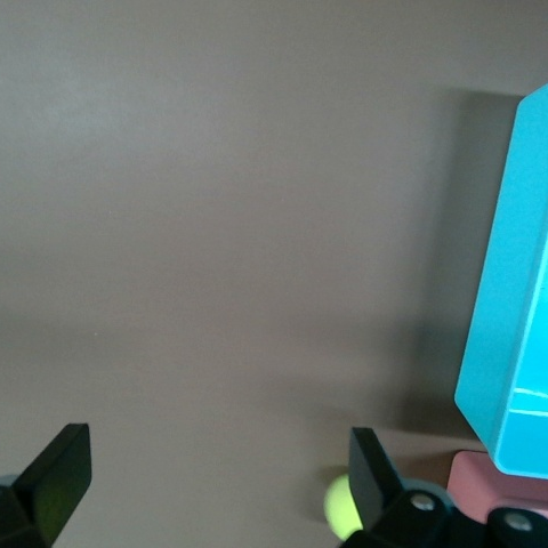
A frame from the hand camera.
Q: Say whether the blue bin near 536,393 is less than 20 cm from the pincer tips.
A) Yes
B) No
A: B
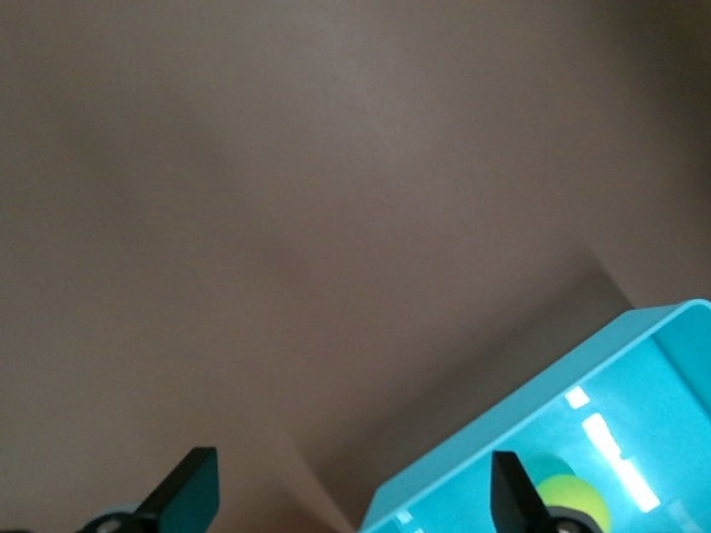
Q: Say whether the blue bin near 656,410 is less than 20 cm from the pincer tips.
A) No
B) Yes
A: A
